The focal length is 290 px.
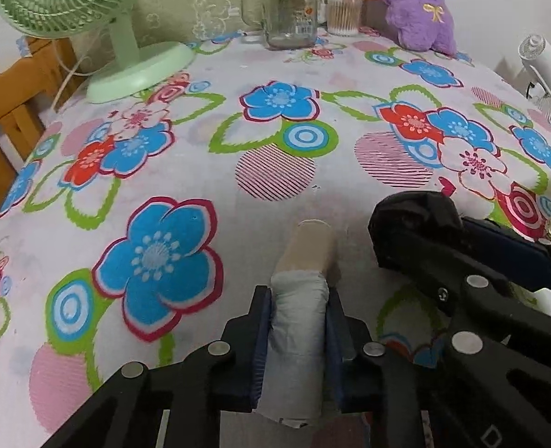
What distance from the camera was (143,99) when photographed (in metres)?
0.28

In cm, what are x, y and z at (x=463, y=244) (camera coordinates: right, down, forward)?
(7.5, 0.8, 9.5)

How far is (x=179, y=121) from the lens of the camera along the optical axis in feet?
0.79

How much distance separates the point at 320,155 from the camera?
19.6 centimetres

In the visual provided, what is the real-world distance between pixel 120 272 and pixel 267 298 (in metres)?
0.10

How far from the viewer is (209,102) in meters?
0.26

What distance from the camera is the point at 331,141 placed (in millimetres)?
205

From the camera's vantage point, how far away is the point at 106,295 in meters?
0.14

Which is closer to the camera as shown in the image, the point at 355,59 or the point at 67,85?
the point at 355,59

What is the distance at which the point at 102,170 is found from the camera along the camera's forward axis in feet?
0.69

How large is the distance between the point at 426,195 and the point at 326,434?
0.351ft

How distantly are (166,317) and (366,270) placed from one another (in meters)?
0.10

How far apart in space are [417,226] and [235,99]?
0.719ft

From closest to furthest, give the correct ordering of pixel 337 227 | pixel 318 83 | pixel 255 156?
1. pixel 337 227
2. pixel 255 156
3. pixel 318 83

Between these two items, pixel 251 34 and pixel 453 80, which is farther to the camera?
pixel 251 34

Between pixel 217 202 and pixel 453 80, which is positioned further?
pixel 453 80

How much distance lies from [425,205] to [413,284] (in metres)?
0.06

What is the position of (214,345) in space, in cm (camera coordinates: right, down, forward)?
(-1.9, 3.6, 7.9)

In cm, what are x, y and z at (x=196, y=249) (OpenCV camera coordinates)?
(-4.5, 1.4, 15.6)

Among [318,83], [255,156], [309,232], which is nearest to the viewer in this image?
[309,232]

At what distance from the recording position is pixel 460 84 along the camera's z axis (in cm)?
27.7

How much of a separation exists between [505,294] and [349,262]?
0.294ft

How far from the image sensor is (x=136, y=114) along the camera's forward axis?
263mm
